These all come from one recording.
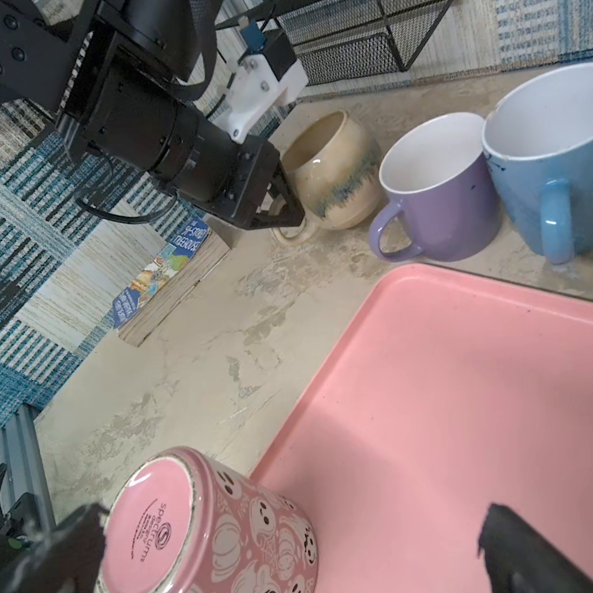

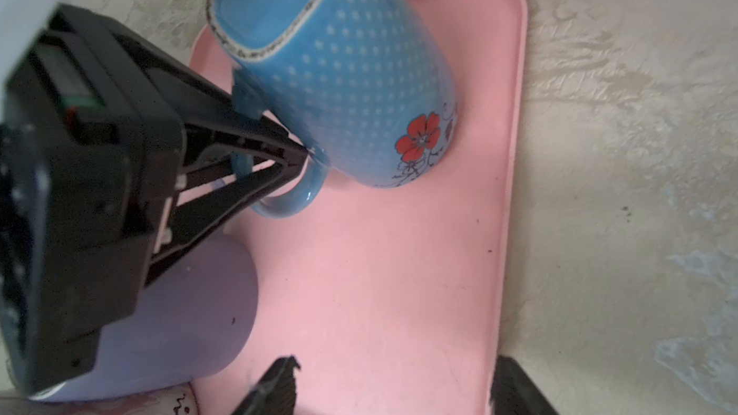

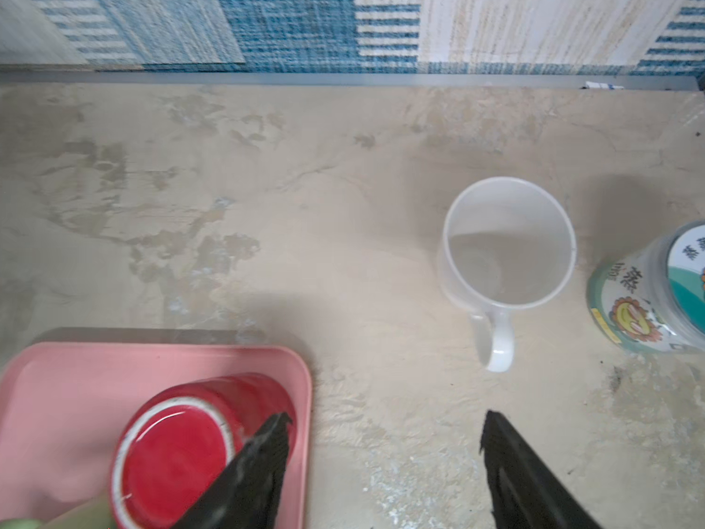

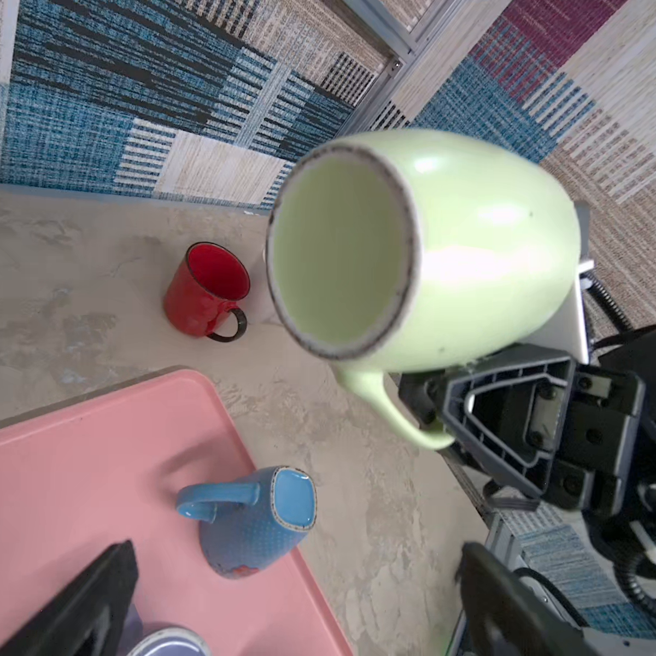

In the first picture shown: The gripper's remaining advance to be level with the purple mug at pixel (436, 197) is 9.3 inches.
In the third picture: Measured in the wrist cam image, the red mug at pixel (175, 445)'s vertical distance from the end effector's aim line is 3.5 inches down.
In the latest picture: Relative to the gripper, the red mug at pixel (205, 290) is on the left.
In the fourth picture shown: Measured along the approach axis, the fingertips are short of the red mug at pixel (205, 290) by 13.2 inches.
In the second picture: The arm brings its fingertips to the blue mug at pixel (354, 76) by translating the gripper 0.5 inches to the left, 2.4 inches up and 2.8 inches forward.
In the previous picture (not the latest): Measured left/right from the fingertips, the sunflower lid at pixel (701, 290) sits 8.0 inches to the right.
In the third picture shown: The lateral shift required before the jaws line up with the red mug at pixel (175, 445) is 4.8 inches to the left.
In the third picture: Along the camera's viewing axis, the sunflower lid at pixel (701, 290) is 8.0 inches out.
